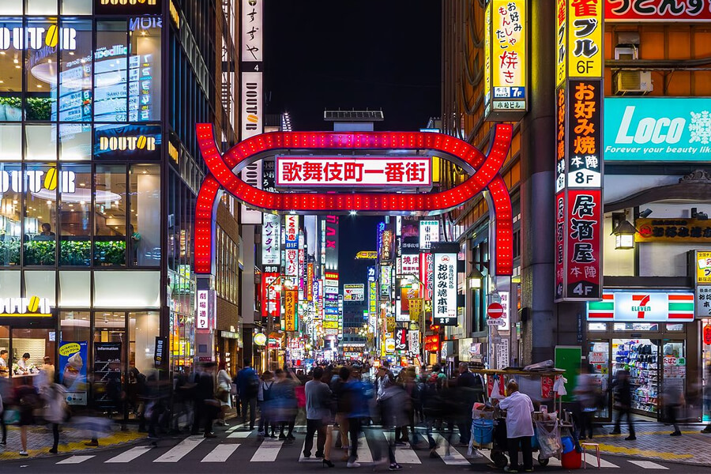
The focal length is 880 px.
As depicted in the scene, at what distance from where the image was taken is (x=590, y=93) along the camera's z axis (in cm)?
2609

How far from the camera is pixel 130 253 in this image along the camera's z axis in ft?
107

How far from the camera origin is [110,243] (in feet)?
107

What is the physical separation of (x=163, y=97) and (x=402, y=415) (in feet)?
62.2

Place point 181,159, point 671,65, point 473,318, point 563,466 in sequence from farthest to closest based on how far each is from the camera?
point 473,318 > point 181,159 > point 671,65 > point 563,466

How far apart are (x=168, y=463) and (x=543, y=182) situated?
15206 mm

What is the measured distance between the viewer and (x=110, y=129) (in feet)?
107

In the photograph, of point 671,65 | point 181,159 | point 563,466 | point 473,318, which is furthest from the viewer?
point 473,318

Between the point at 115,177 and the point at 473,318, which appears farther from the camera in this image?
the point at 473,318

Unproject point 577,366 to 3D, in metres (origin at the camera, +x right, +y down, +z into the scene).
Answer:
(6.70, 3.91, 26.52)

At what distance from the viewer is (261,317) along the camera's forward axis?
71875mm

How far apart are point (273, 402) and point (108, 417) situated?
836 centimetres

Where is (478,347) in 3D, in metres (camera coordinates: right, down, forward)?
(5.88, 5.28, 42.00)

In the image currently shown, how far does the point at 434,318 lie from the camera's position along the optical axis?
4872 centimetres

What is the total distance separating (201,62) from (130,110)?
11878 mm

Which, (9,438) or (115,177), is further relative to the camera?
(115,177)

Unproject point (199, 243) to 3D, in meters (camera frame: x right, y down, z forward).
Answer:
(-4.75, 0.20, 26.72)

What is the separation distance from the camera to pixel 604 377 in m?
28.5

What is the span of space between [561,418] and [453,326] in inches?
1380

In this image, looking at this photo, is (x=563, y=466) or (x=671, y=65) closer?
(x=563, y=466)

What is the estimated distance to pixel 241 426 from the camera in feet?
93.5

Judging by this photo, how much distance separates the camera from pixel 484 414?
19.3 metres

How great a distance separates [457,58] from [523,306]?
85.8 ft
